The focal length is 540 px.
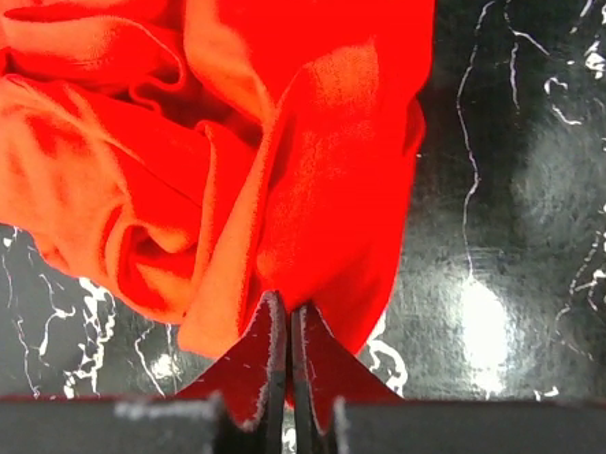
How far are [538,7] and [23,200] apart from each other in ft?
0.80

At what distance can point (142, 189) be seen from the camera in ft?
0.72

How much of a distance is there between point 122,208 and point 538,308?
0.19 m

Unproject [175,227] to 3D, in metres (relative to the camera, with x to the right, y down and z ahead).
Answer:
(-0.053, 0.000, 0.222)

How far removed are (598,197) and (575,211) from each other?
0.01 m

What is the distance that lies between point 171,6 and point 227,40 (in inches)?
1.85

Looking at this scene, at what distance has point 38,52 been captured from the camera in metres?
0.23

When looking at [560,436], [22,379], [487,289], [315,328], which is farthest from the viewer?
[22,379]

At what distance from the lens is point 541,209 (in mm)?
241

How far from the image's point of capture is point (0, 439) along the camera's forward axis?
32mm

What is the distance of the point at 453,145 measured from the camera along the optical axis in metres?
0.25

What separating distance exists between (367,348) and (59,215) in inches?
6.55

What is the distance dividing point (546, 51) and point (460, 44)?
35mm

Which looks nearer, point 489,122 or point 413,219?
point 489,122

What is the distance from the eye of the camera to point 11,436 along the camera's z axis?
0.106ft

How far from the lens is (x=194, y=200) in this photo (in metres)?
0.23

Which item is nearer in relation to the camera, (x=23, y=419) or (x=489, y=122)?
(x=23, y=419)

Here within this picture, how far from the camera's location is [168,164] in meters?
0.22

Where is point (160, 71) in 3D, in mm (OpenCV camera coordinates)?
(-64, -70, 242)

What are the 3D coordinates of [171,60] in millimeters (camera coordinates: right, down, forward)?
(-59, -74, 239)

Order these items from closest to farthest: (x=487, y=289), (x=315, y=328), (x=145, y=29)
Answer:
(x=315, y=328) < (x=145, y=29) < (x=487, y=289)

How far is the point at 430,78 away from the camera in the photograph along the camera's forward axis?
24.3 centimetres

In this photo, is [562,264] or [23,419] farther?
[562,264]
